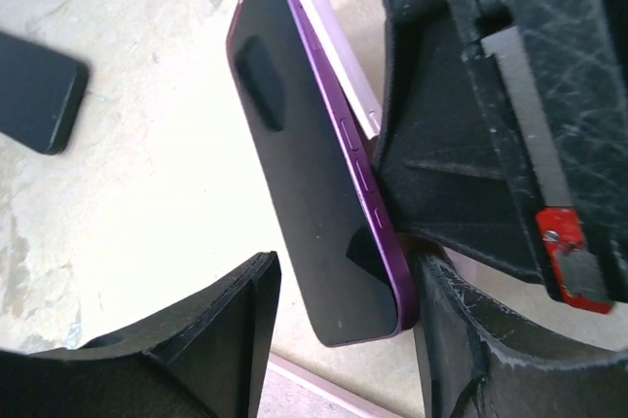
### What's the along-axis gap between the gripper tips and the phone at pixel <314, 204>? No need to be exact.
0.02 metres

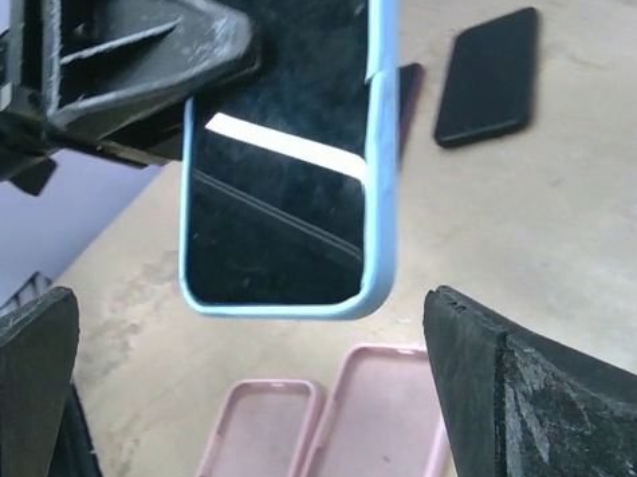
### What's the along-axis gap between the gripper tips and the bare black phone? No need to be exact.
0.30 metres

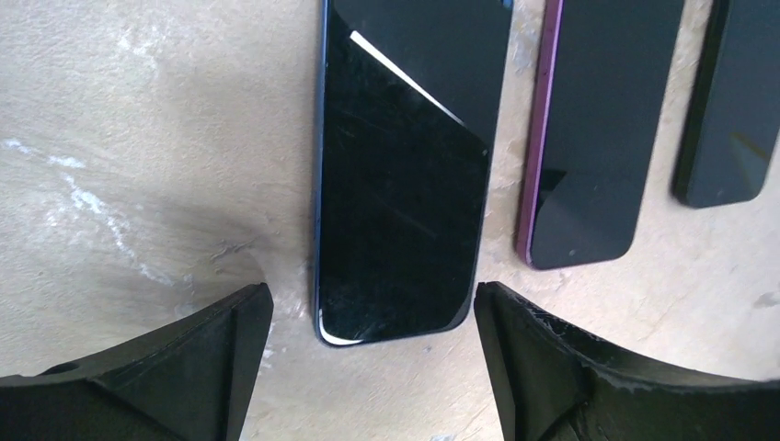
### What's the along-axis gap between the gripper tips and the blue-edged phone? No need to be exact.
0.03 metres

